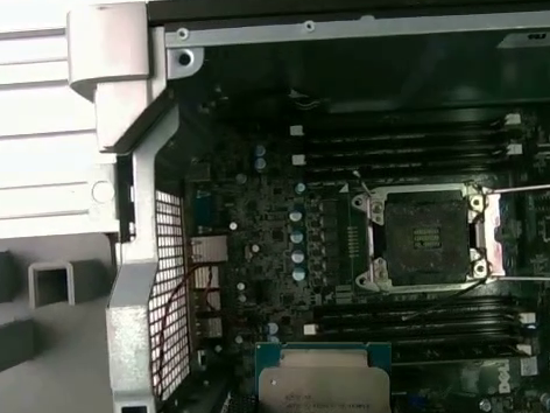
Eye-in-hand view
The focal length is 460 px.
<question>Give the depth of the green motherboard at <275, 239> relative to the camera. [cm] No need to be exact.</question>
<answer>~33 cm</answer>
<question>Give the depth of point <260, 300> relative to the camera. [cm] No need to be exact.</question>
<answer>~32 cm</answer>
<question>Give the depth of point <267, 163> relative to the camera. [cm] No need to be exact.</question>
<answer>~33 cm</answer>
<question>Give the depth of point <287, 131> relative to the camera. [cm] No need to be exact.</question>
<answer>~32 cm</answer>
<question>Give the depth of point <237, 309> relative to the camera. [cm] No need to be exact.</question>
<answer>~32 cm</answer>
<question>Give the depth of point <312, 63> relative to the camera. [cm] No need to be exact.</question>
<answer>~22 cm</answer>
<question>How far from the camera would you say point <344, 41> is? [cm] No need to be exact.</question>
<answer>~19 cm</answer>
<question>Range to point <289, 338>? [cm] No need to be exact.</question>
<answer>~32 cm</answer>
